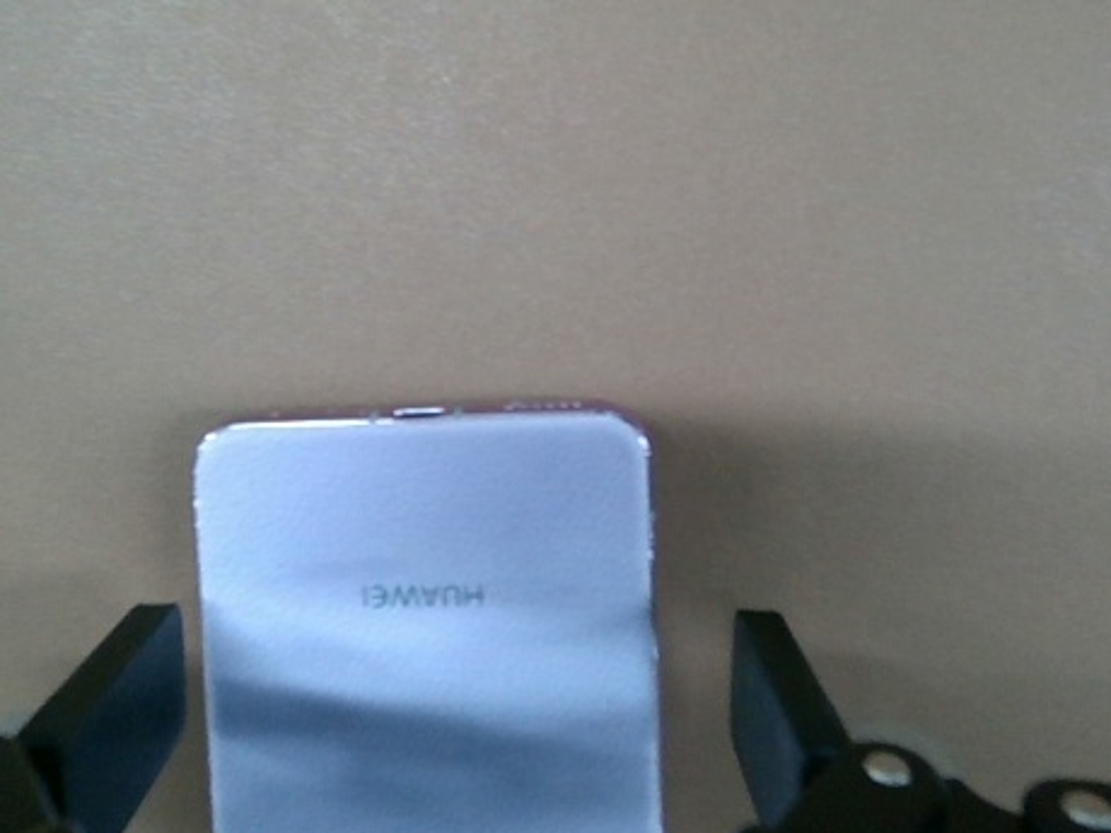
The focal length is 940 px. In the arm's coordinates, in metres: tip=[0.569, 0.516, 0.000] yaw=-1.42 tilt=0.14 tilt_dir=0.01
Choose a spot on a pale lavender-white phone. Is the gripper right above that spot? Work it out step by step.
Pale lavender-white phone: pixel (426, 641)
Where the gripper would land: (466, 633)
Offset right in the image ≈ -0.005 m
Offset up in the image ≈ 0.004 m
Image right, in the arm's axes = (cos(yaw), sin(yaw)) = (cos(-1.42), sin(-1.42)) = (0.150, -0.989)
Image up, in the arm's axes = (-sin(yaw), cos(yaw)) = (0.989, 0.150)
Move = offset right × image right + offset up × image up = -0.005 × (0.150, -0.989) + 0.004 × (0.989, 0.150) = (0.003, 0.006) m
New position = tip + move = (0.569, 0.516) + (0.003, 0.006) = (0.572, 0.522) m
Distance to move = √(0.003² + 0.006²) = 0.007 m
Lined up (within 0.02 m)? 0.007 < 0.02, so yes
